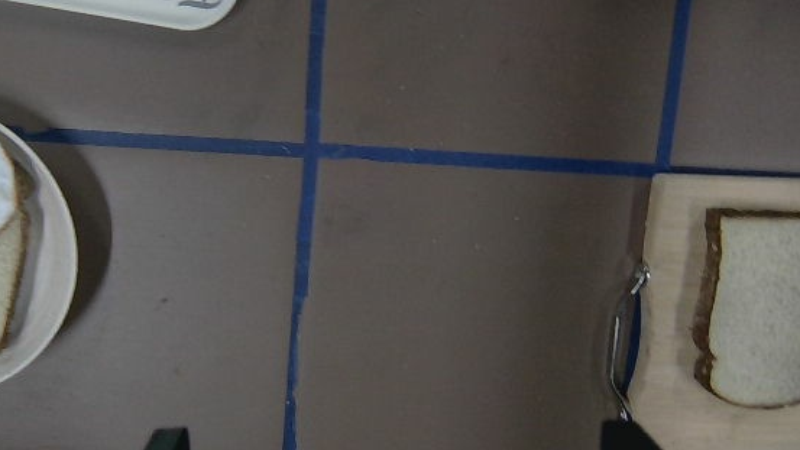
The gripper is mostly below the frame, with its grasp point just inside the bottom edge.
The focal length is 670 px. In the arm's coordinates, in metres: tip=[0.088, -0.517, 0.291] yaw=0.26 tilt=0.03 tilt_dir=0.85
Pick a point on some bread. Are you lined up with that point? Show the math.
Bread: at (748, 316)
Going straight down, the gripper lands at: (350, 239)
Gap right in the image ≈ 0.261 m
Gap up in the image ≈ -0.056 m
Image right, in the arm's axes = (cos(yaw), sin(yaw)) = (cos(0.26), sin(0.26)) = (0.966, 0.257)
Image up, in the arm's axes = (-sin(yaw), cos(yaw)) = (-0.257, 0.966)
Move = gap right × image right + gap up × image up = 0.261 × (0.966, 0.257) + (-0.056) × (-0.257, 0.966) = (0.267, 0.013) m
Goal = tip + move = (0.088, -0.517) + (0.267, 0.013) = (0.355, -0.504) m
Length of the move = √(0.267² + 0.013²) = 0.267 m
Lined up (within 0.02 m)? 0.267 ≥ 0.02, so no
